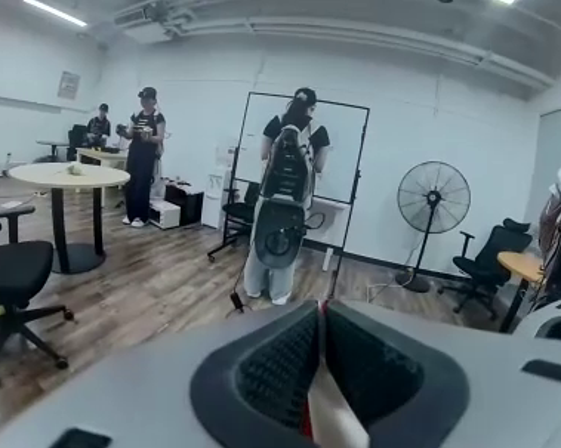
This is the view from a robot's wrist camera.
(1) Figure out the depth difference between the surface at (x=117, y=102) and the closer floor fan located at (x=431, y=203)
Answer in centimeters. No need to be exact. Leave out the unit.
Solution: 168
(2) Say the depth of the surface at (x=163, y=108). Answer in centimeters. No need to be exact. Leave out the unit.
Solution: 333
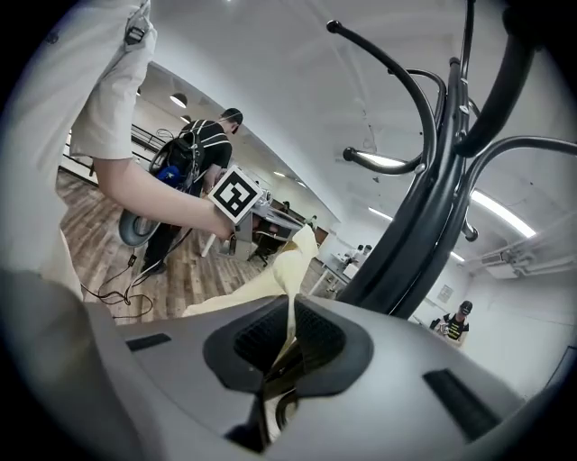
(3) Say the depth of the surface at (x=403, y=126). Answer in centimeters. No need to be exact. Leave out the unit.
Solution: 163
